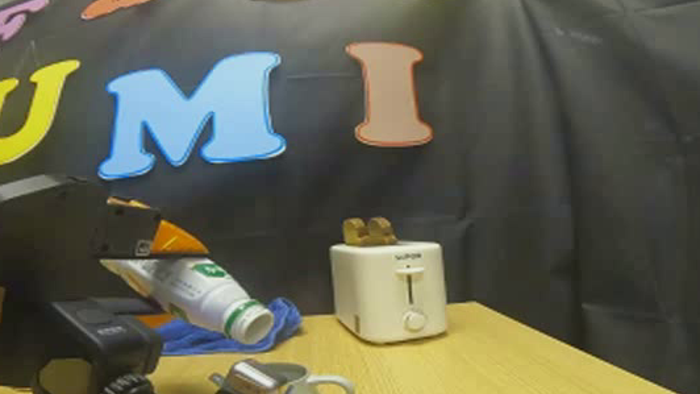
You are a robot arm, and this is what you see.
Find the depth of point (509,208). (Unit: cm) The camera is 77.2cm from point (509,208).
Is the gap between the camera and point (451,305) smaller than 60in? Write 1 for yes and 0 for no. 1
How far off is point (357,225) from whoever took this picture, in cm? Roughly 64.9cm from the viewpoint.
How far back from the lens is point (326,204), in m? I'd estimate 0.774m.
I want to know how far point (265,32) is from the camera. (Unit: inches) Point (265,32) sits about 31.8in away.
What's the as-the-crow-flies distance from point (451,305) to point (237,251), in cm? approx 42.8cm
